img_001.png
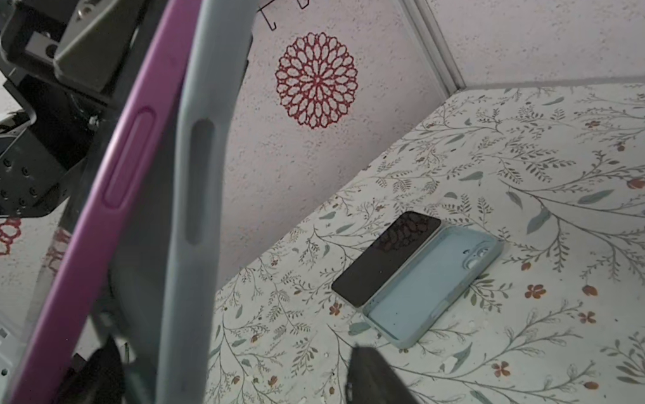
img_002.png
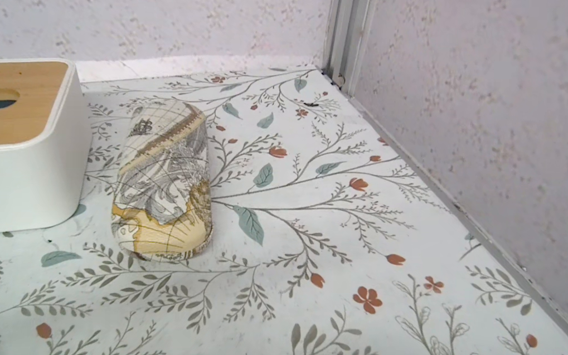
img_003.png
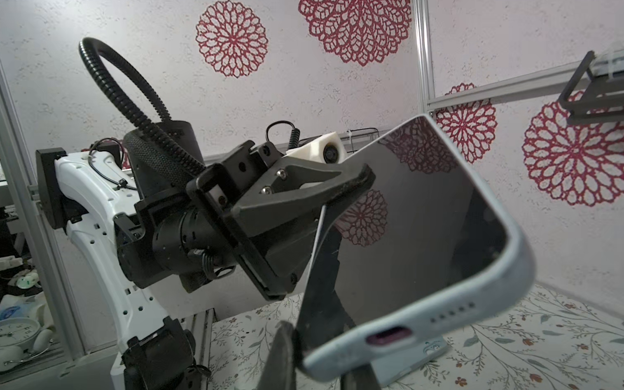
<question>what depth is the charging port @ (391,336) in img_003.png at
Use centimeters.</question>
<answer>7.3cm</answer>
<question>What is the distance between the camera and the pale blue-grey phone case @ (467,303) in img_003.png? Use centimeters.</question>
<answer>6.5cm</answer>
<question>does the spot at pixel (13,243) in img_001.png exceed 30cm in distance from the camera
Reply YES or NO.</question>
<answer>YES</answer>
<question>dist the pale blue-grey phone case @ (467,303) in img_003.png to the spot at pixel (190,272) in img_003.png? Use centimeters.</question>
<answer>21.6cm</answer>
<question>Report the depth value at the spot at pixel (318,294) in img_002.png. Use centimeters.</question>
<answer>23.1cm</answer>
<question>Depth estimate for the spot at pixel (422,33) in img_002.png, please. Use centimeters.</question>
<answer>42.3cm</answer>
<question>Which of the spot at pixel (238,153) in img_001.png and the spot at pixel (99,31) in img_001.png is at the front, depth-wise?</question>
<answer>the spot at pixel (99,31) in img_001.png</answer>
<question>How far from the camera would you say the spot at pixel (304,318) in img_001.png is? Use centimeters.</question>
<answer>56.4cm</answer>
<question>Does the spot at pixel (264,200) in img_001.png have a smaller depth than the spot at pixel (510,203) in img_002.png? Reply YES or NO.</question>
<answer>NO</answer>
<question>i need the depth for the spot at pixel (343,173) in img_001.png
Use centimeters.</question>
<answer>86.8cm</answer>
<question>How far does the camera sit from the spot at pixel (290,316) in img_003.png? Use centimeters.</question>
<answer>66.1cm</answer>
